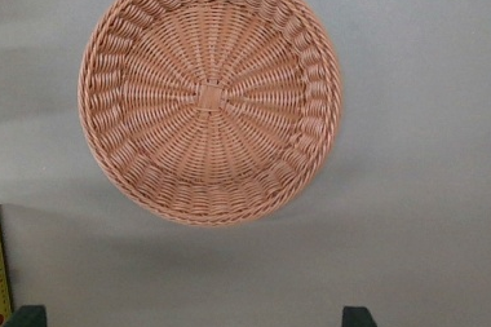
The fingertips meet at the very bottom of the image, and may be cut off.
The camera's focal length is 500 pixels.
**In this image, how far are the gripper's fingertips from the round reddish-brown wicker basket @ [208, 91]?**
I estimate 44.9cm.

